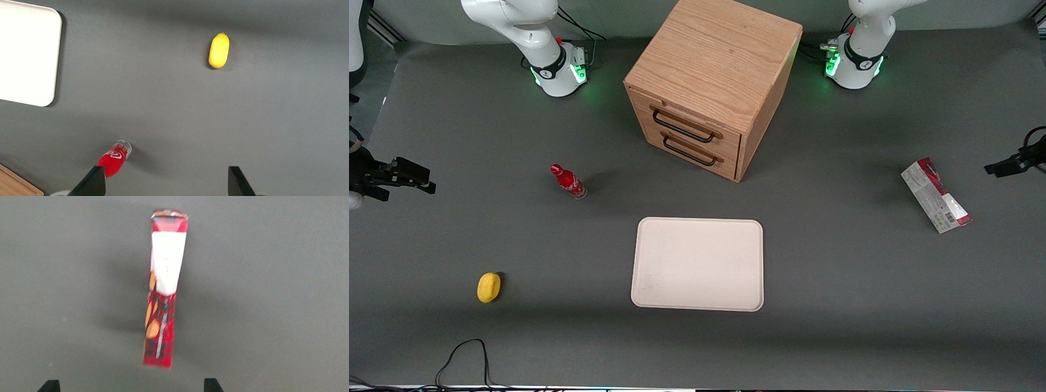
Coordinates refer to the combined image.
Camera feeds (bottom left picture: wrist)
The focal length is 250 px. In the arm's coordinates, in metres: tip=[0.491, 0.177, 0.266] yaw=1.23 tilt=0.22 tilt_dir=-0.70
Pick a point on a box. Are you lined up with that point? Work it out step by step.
Box: at (162, 299)
Spot straight below the gripper: (148, 292)
Error right in the picture ≈ 0.020 m
Error up in the picture ≈ -0.005 m
Picture right, in the arm's axes = (cos(yaw), sin(yaw)) = (cos(1.23), sin(1.23)) = (0.334, 0.942)
Picture up, in the arm's axes = (-sin(yaw), cos(yaw)) = (-0.942, 0.334)
Move = error right · picture right + error up · picture up = 0.020 · (0.334, 0.942) + (-0.005) · (-0.942, 0.334) = (0.011, 0.017) m
New position = tip + move = (0.491, 0.177) + (0.011, 0.017) = (0.502, 0.194) m
Length of the move = √(0.011² + 0.017²) = 0.02025 m
Lined up (within 0.02 m)? 0.02025 ≥ 0.02, so no
